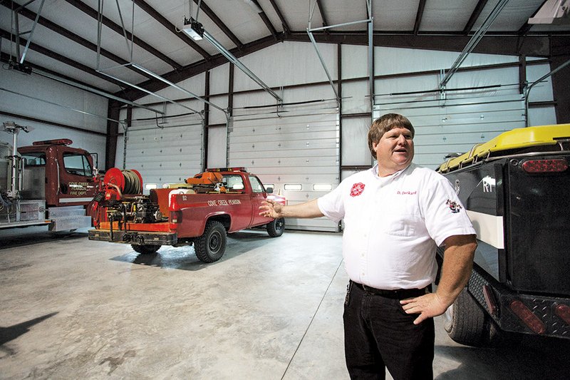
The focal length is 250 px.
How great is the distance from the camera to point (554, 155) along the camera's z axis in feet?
4.25

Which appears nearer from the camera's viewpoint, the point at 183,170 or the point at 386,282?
the point at 386,282

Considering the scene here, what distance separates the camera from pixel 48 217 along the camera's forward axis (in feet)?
21.5

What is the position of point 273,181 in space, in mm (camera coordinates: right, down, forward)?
(-460, -334, 9945)

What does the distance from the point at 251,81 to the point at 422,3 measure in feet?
20.8

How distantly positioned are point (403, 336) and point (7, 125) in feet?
27.0

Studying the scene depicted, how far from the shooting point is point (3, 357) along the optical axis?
208cm

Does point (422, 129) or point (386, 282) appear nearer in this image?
point (386, 282)

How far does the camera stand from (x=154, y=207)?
4727 millimetres

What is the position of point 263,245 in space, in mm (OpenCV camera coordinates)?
(-550, 1455, 6660)

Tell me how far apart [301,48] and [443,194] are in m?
10.4

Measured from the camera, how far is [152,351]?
2.17m

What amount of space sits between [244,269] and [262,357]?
8.20ft

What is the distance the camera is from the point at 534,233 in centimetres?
133

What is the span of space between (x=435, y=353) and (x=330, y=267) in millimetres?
2577

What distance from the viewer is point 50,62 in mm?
9695

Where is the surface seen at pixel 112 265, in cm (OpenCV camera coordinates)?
(-320, 140, 471)

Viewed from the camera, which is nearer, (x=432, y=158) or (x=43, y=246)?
(x=43, y=246)

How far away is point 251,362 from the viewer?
204 cm

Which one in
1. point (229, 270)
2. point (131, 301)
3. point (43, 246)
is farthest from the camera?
point (43, 246)

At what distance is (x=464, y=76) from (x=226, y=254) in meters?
9.10

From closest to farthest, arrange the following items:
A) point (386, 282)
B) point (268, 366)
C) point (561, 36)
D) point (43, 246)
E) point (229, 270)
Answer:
point (386, 282) < point (268, 366) < point (229, 270) < point (43, 246) < point (561, 36)

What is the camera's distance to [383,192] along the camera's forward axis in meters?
1.29
